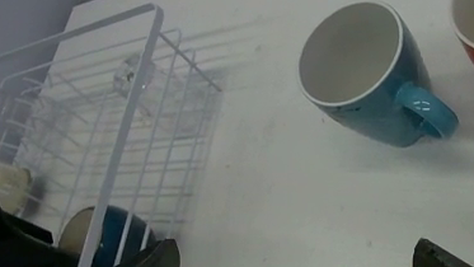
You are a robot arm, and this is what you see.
Query: Sorting the image centre and the light-blue mug by x descending, which comes first, the centre or the object?
Result: The object
Query: If x were measured leftward from the right edge, which of the light-blue mug and the image centre would have the higher x, the object or the centre?
Result: The centre
